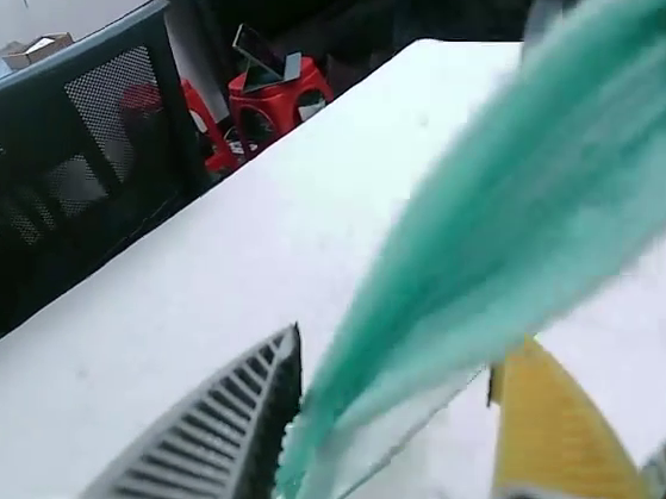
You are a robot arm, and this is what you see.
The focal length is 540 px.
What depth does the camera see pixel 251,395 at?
Close to 0.107 meters.
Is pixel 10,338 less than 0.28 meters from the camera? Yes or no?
No.
